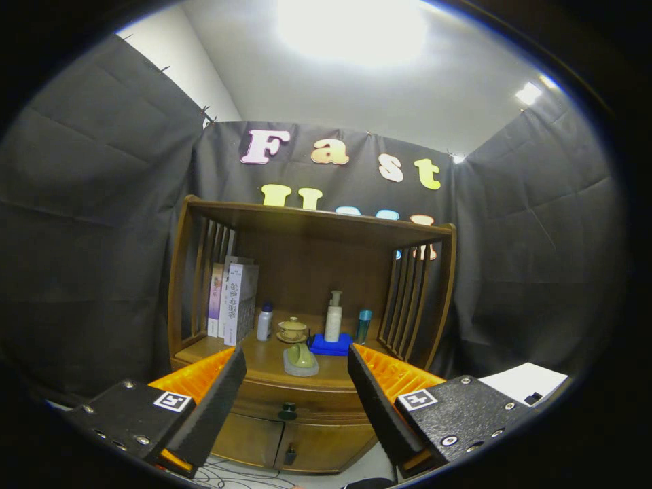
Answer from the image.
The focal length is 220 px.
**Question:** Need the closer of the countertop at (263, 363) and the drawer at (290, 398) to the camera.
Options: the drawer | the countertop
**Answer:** the drawer

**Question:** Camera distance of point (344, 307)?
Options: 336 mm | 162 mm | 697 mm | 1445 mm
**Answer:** 697 mm

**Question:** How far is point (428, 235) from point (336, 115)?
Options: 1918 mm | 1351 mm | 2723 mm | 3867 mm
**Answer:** 2723 mm

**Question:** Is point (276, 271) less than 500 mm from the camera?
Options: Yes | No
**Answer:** No

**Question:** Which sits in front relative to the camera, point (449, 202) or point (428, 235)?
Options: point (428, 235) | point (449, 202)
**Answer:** point (428, 235)

